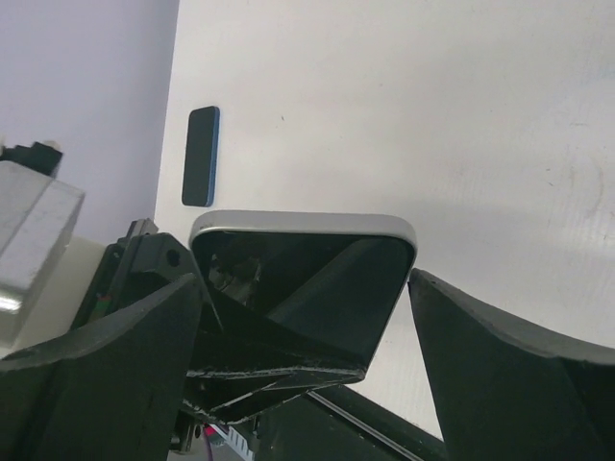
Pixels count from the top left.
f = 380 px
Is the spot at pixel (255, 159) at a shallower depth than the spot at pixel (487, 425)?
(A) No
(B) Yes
(A)
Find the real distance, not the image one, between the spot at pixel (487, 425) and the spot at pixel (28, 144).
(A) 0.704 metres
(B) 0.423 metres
(A)
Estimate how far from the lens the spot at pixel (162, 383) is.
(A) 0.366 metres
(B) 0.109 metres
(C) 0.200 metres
(B)
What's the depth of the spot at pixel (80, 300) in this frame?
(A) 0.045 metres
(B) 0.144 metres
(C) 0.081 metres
(B)
